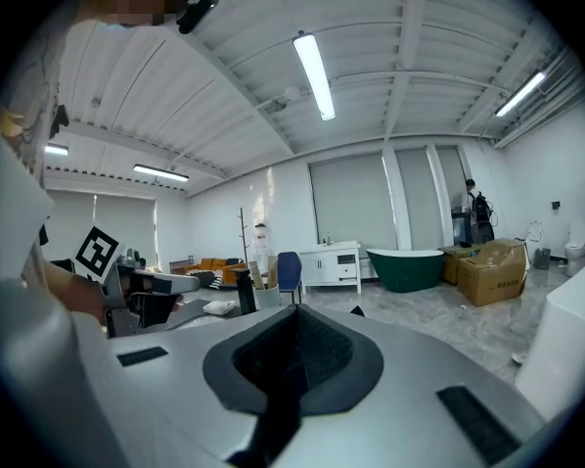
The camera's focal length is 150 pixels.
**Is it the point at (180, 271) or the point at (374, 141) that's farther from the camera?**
point at (180, 271)

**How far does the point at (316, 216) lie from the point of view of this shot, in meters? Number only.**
3.11

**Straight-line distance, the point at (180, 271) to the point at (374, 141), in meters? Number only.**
5.85

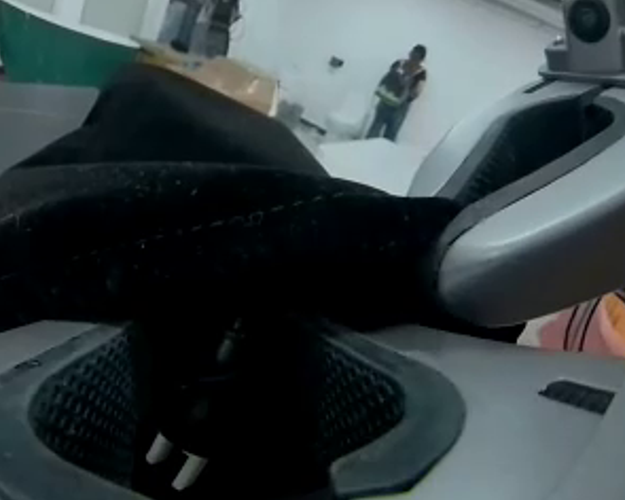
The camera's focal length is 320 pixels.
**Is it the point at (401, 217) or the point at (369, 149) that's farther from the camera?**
point at (369, 149)

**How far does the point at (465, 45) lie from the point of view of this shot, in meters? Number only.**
3.51

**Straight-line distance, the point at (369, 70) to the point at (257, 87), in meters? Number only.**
2.35

